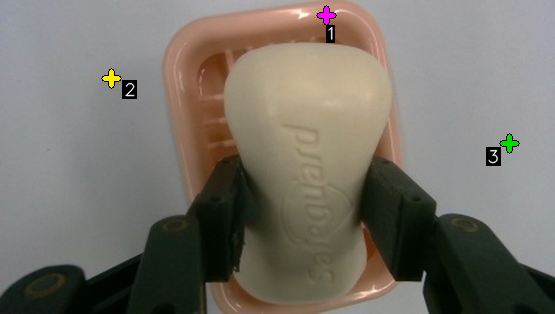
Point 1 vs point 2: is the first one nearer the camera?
Yes.
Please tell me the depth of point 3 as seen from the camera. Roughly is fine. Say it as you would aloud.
Sixteen centimetres.
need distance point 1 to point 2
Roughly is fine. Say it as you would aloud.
Ten centimetres.
